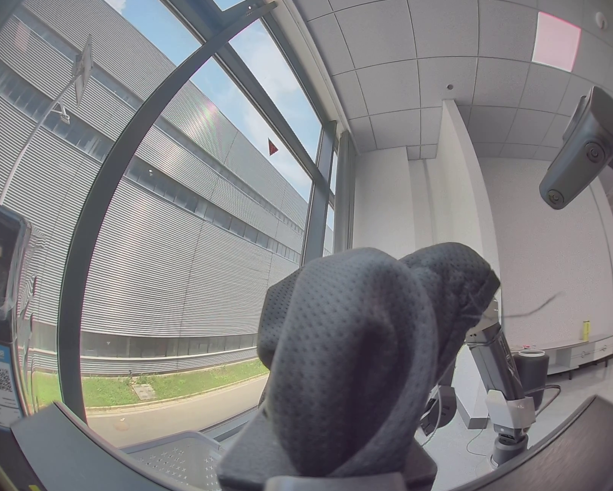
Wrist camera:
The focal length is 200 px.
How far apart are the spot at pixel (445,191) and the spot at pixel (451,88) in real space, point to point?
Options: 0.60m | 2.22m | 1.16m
1.16m
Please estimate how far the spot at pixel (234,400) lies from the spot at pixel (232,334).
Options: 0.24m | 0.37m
0.37m
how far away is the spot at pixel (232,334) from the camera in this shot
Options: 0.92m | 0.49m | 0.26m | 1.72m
0.92m
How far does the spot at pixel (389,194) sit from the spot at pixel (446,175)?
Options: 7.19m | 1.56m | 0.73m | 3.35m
0.73m
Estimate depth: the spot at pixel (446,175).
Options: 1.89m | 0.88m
1.89m
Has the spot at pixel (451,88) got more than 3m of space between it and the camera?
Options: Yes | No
No
